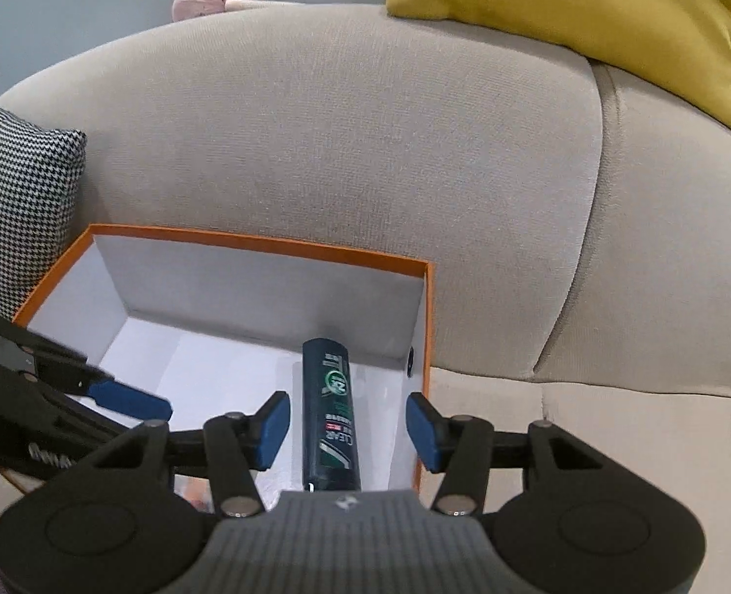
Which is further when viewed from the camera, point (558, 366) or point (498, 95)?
point (558, 366)

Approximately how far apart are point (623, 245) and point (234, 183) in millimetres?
372

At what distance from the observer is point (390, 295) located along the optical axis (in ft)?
0.973

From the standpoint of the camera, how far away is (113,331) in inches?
13.06

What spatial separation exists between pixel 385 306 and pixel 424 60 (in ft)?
0.707

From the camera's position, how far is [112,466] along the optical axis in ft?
0.199

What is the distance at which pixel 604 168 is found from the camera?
26.1cm

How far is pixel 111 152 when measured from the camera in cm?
30.7

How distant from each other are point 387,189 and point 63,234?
350 millimetres

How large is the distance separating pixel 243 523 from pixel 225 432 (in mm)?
37

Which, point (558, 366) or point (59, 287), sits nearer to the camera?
point (59, 287)

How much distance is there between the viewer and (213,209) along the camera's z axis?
32.6 centimetres

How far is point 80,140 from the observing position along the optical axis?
0.266 meters

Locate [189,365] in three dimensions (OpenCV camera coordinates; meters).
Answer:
(-0.168, 0.064, 0.314)

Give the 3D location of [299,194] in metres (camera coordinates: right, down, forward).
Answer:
(-0.058, -0.091, 0.311)

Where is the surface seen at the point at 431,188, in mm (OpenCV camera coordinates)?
(56, -92, 296)

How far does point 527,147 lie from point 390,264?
158mm

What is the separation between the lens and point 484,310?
0.338 meters

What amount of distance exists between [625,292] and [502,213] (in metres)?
0.157

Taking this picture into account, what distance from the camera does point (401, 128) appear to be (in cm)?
27.8
